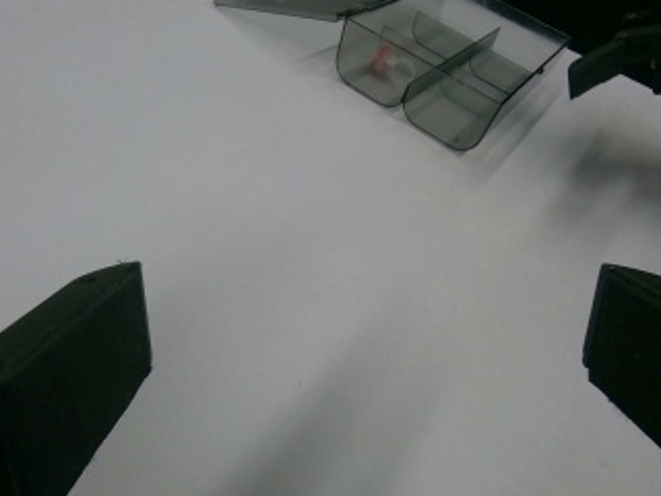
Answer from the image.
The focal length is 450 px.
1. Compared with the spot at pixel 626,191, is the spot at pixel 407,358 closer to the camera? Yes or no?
Yes.
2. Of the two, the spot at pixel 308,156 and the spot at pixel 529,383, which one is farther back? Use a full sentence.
Of the spot at pixel 308,156 and the spot at pixel 529,383, the more distant from the viewpoint is the spot at pixel 308,156.
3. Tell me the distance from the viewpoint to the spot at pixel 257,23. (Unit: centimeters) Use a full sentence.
The camera is separated from the spot at pixel 257,23 by 36.2 cm.
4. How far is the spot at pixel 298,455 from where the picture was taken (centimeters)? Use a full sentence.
In this image, the depth of the spot at pixel 298,455 is roughly 16.6 cm.
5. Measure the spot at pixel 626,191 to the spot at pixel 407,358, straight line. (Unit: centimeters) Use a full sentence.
distance from the spot at pixel 626,191 to the spot at pixel 407,358 is roughly 24.7 cm
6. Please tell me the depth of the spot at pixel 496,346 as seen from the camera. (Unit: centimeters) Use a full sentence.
Seen from the camera, the spot at pixel 496,346 lies at a depth of 21.9 cm.
